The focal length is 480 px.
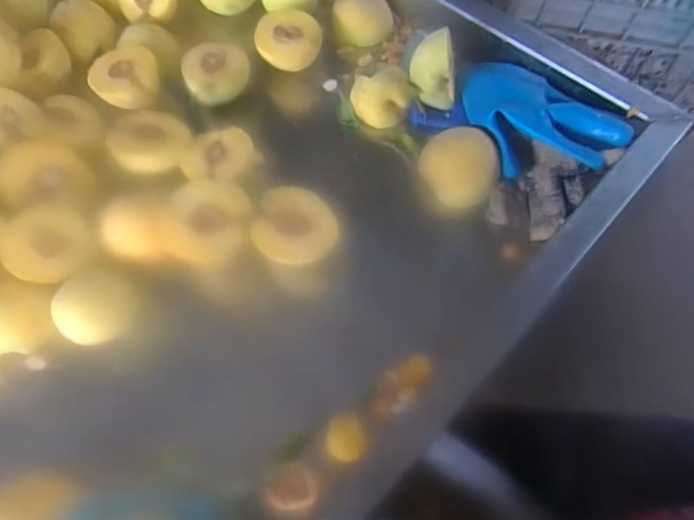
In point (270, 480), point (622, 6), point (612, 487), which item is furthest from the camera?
point (622, 6)

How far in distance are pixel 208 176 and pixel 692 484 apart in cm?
44.1

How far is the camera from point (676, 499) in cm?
33.5

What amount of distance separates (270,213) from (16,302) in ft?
0.700

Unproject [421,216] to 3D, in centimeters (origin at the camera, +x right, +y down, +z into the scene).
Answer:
(6.7, -3.9, 42.8)

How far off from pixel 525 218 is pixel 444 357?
6.12 inches

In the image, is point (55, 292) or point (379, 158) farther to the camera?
point (379, 158)

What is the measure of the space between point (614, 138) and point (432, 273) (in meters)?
0.190

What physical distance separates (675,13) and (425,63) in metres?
0.450

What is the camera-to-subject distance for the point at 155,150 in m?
0.424

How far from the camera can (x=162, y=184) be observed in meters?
0.415

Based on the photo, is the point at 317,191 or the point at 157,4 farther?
the point at 157,4

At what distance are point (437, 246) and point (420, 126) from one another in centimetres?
12.7

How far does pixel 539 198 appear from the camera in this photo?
41.6cm

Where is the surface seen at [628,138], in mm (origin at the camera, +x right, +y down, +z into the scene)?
(238, -103, 396)

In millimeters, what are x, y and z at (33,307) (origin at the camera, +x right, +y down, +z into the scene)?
(-251, 38, 393)

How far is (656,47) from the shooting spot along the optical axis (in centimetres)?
69.2

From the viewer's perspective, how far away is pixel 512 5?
2.167 feet

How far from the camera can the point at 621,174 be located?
369 mm

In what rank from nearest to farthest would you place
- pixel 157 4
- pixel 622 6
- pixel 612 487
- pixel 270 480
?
pixel 270 480, pixel 612 487, pixel 157 4, pixel 622 6

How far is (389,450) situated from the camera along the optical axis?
13.22 inches

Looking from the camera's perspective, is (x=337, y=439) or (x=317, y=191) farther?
(x=317, y=191)

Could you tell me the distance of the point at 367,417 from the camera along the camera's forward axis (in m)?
0.353
